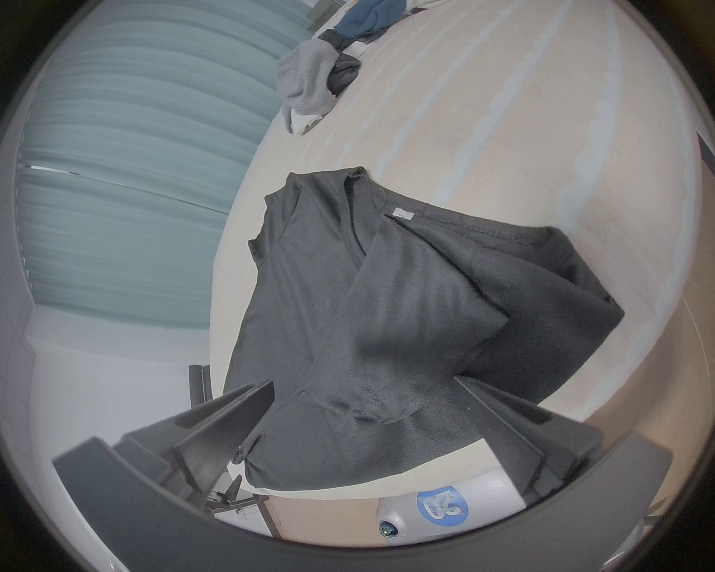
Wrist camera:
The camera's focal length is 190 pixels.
**Question:** Tell me the distance between the camera and pixel [228, 352]. I need it in cm. A rough figure will do. Reply in plain English.
**Answer:** Around 50 cm.

**Question:** what is the distance from camera to pixel [317, 419] minus the distance to pixel [479, 391]
I need it in cm. A rough figure will do. Reply in plain English.
**Answer:** Just about 10 cm.

**Question:** How far away from the viewer does pixel [396, 131] sit in cm? A rough figure will do. Reply in plain English.
**Answer:** I'd say 16 cm.

**Question:** Please report how much more distance separates the camera from pixel [476, 231] than from pixel [234, 395]. I need it in cm. A rough figure will do. Reply in plain English.
**Answer:** Something like 3 cm.

**Question:** Tell me the distance from the viewpoint to pixel [464, 412]. I need it in cm. A rough figure will do. Reply in plain English.
**Answer:** It's roughly 8 cm from the lens.

